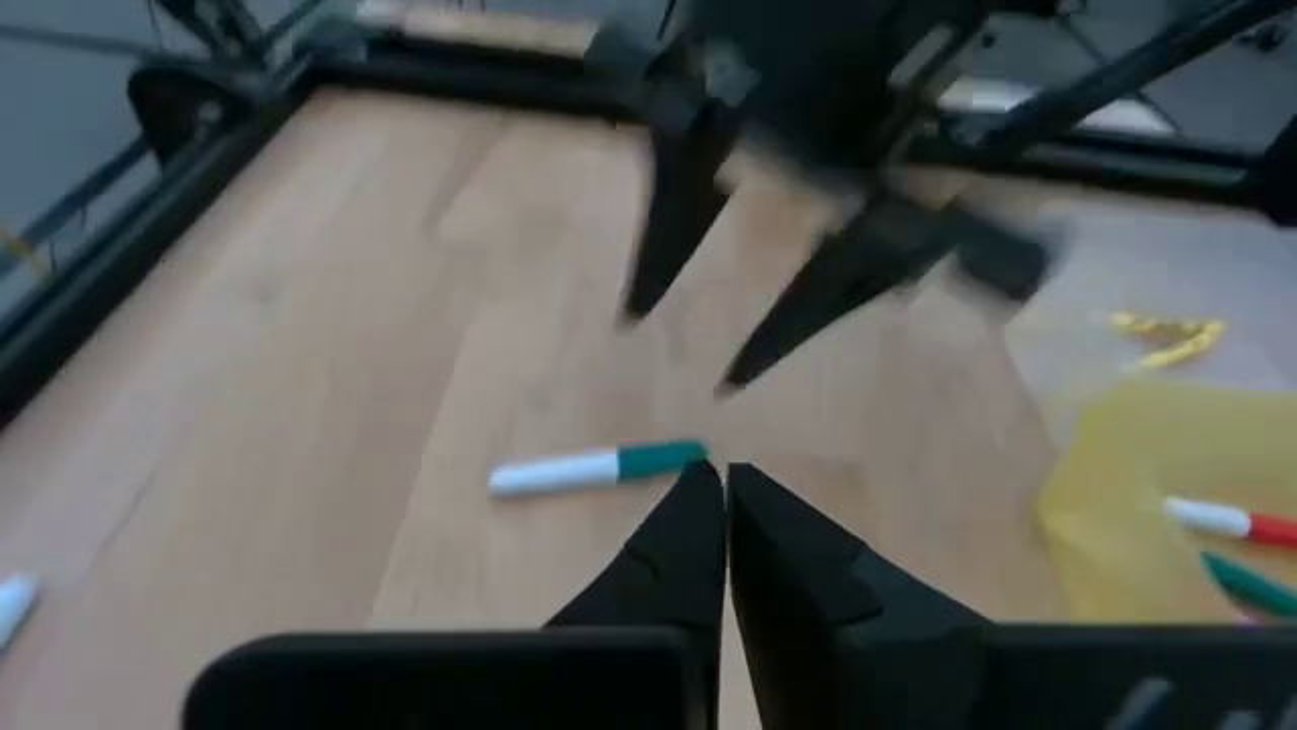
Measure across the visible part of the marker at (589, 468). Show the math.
Physical size ≈ 9.3 cm
Opposite edges: (490, 482), (709, 453)
Apparent size = √((709 − 490)² + (482 − 453)²) = 221 px
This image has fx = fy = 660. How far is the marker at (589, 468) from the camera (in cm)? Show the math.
Distance from the camera = focal length × physical size / apparent size = 660 × 9.3 / 221 = 27.8 cm
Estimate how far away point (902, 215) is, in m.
0.206
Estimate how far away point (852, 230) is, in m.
0.209
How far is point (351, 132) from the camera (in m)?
0.431
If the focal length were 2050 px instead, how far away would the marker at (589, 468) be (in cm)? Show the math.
Distance from the camera = focal length × physical size / apparent size = 2050 × 9.3 / 221 = 86.3 cm
